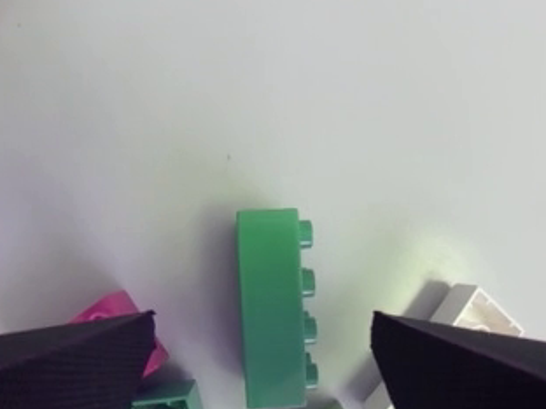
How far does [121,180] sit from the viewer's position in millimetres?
151

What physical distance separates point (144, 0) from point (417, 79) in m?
0.130

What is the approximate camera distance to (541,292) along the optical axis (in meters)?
0.152

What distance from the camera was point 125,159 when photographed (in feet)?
0.500

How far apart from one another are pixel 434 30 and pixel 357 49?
0.043m

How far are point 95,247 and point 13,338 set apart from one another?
3.38 inches

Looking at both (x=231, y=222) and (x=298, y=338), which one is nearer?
(x=298, y=338)

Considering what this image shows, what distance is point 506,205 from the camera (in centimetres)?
15.7

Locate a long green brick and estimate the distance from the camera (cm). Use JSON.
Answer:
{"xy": [275, 305], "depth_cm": 11.7}

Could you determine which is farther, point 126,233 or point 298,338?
point 126,233

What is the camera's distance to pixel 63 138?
0.501 ft

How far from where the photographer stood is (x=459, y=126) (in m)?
0.160

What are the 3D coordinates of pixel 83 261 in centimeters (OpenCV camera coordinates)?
(-7.6, 2.2, 14.7)

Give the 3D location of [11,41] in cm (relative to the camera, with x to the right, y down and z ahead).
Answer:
(-13.2, -8.5, 15.8)

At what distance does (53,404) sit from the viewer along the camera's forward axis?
0.198 ft

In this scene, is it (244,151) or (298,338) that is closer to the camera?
(298,338)

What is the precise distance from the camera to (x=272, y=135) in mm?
156
